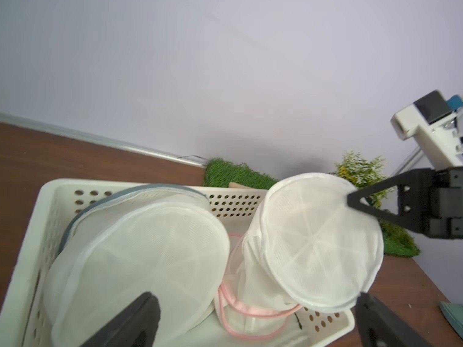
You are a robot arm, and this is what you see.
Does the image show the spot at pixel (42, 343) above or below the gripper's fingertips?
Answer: below
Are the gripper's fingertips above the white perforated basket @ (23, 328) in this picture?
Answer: yes
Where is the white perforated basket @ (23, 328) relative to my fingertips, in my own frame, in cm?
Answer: left: 16.2cm, down: 6.2cm, forward: 2.1cm
